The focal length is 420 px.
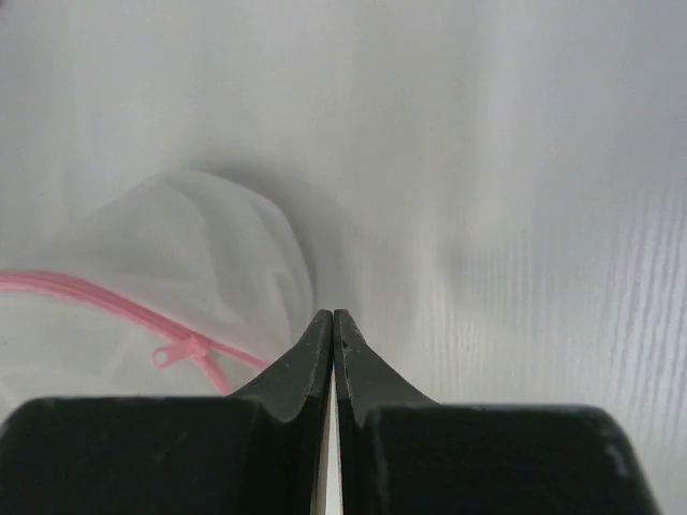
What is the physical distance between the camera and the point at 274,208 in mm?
276

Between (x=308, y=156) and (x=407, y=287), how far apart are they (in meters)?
0.101

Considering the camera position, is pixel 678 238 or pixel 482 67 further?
pixel 482 67

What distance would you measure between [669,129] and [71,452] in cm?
23.5

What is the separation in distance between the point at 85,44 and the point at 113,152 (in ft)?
0.300

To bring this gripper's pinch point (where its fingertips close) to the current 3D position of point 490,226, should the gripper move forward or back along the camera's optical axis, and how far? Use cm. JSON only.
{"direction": "forward", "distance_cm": 7.1}

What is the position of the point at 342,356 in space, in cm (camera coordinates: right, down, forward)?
(0.0, 2.3, 9.9)

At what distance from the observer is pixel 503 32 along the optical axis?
0.677ft

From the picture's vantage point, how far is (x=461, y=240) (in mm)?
228

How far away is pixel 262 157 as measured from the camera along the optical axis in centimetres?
27.7

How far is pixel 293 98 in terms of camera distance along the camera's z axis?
0.262 meters

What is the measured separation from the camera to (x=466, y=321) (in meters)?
0.232

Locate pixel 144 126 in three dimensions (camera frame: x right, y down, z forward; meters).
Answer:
(-0.153, -0.104, 0.321)

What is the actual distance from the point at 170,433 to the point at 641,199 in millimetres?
221

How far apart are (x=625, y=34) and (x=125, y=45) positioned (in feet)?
1.082

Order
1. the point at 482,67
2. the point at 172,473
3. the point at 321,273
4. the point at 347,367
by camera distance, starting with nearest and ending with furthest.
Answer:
the point at 172,473
the point at 347,367
the point at 482,67
the point at 321,273

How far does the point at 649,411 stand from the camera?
0.199 meters

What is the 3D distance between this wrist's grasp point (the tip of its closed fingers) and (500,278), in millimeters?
113

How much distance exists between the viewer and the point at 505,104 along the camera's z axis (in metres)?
0.210

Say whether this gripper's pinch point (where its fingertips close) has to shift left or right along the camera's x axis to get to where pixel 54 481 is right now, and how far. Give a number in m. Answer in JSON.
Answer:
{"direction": "left", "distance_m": 0.017}

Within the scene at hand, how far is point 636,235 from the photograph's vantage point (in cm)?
19.3

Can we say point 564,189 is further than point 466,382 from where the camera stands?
No

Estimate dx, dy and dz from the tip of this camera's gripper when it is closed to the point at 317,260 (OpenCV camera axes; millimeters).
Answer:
(-13, -21, 120)

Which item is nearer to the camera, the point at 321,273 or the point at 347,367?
the point at 347,367

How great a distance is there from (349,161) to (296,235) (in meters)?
0.059

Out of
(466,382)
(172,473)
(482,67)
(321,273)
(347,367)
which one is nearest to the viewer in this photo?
(172,473)

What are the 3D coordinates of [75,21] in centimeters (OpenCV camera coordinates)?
(-22.0, -19.6, 34.1)
